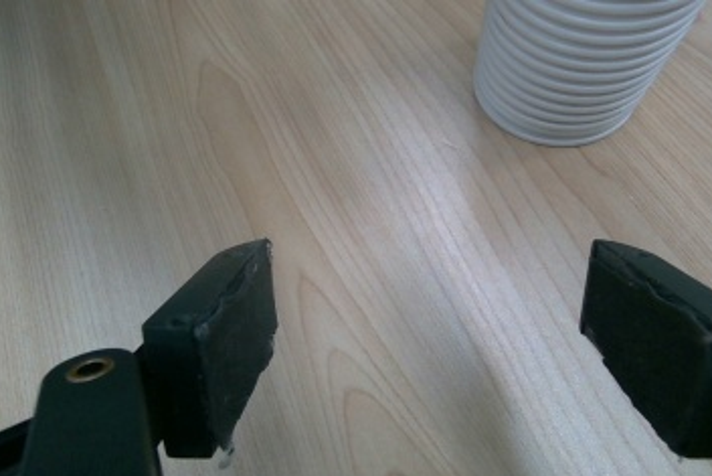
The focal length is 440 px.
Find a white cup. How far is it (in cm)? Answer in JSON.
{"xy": [575, 55], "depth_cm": 14.4}
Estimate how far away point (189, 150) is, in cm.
19.6
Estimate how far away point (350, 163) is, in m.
0.189
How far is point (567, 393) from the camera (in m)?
0.147
